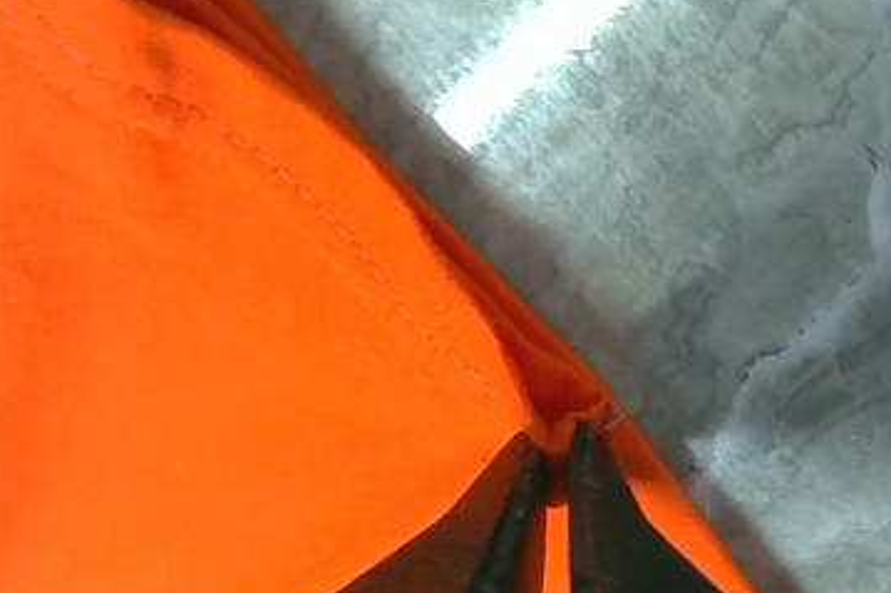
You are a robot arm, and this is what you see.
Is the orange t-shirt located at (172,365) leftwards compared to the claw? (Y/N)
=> Y
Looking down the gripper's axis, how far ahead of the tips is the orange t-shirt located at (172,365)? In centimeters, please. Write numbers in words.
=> Three centimetres
